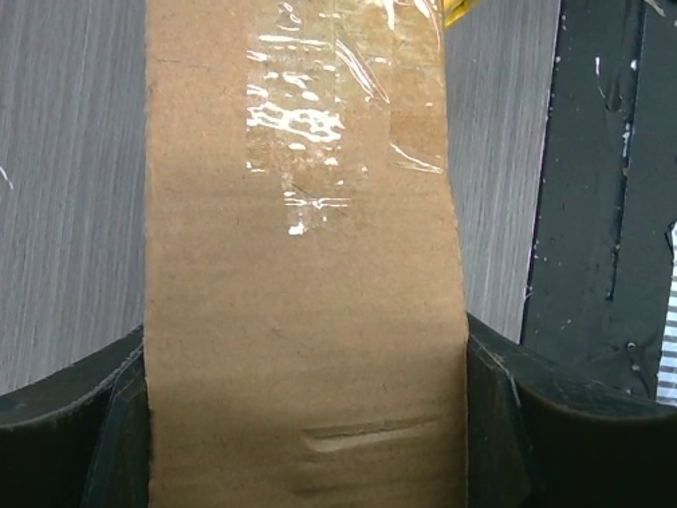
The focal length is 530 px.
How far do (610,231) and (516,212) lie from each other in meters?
0.07

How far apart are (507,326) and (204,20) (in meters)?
0.33

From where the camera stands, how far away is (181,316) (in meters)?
0.10

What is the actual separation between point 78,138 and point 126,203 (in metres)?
0.06

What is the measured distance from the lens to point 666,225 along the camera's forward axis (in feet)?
1.25

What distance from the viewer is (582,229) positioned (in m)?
0.38

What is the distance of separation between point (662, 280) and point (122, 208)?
386 mm

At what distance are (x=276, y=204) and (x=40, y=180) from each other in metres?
0.33

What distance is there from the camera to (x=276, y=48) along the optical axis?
4.04 inches

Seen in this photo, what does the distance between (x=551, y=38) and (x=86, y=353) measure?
398 millimetres

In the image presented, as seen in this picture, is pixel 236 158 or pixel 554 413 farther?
pixel 236 158

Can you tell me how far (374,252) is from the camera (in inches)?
4.08

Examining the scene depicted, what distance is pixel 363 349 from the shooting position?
0.10 m

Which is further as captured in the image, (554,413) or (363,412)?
(363,412)

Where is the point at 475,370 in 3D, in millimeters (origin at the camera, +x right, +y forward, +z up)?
(25, 98, -22)

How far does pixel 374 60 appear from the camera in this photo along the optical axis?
106mm

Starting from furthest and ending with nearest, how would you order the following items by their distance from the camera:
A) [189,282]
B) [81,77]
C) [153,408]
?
1. [81,77]
2. [189,282]
3. [153,408]

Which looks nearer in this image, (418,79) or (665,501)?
(665,501)

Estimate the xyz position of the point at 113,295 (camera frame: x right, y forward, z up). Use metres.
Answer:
(-0.156, 0.361, -0.029)

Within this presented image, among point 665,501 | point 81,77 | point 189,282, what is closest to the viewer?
point 665,501

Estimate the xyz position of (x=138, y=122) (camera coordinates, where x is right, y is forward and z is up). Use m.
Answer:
(-0.139, 0.362, 0.092)

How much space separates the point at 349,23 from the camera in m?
0.10

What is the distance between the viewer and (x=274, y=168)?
10.1 cm
